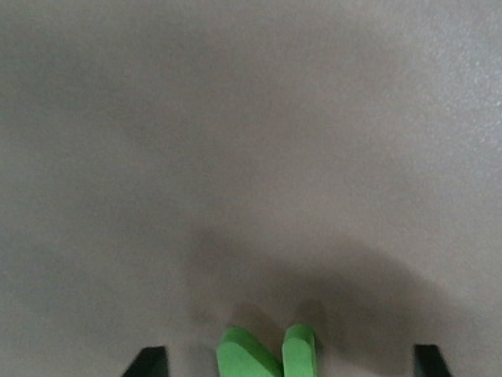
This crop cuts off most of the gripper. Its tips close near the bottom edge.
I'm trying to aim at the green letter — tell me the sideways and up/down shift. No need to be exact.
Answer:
0.01 metres to the left, 0.00 metres down
